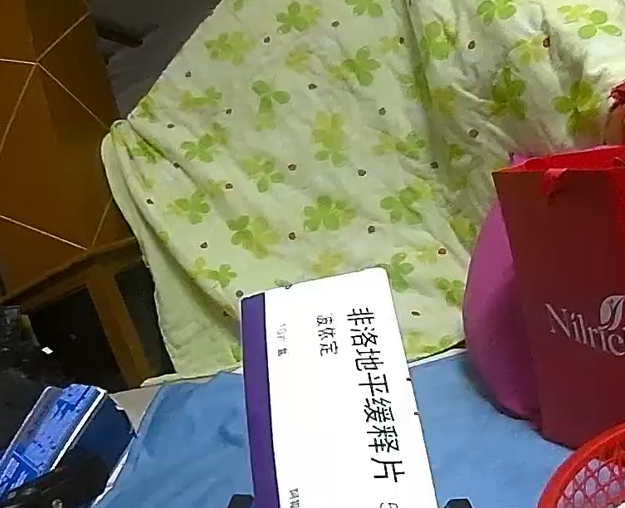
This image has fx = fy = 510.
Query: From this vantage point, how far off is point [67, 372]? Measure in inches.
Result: 52.9 inches.
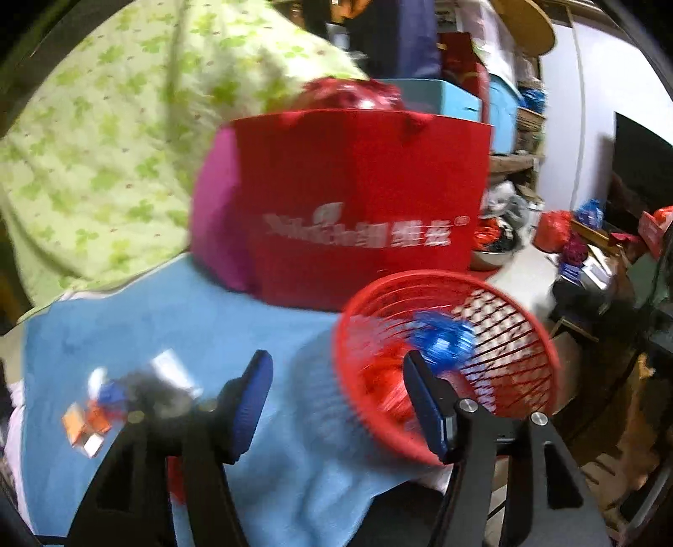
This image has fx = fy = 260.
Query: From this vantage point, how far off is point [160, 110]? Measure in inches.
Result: 24.1 inches.
